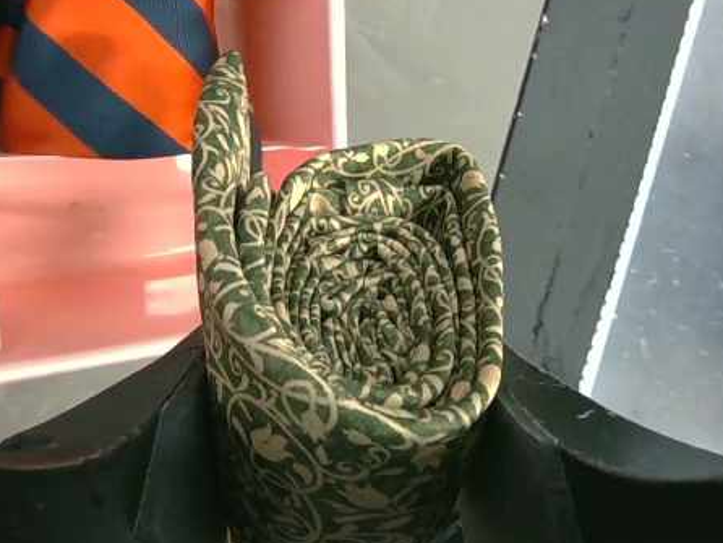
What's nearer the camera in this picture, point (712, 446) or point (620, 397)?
point (620, 397)

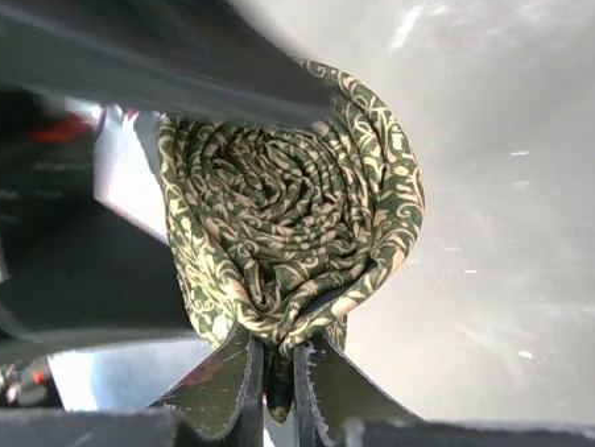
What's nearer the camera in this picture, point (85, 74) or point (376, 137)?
point (85, 74)

